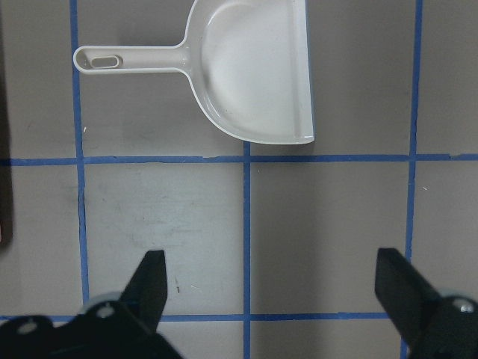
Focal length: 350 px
Tell me the width of the handle in the real world. In m, please. Digits only. 0.031
Measure longest side of the handle. In m, please. Digits only. 0.137
Guess how far the handle is from the lens. In m, please. Digits only. 0.425
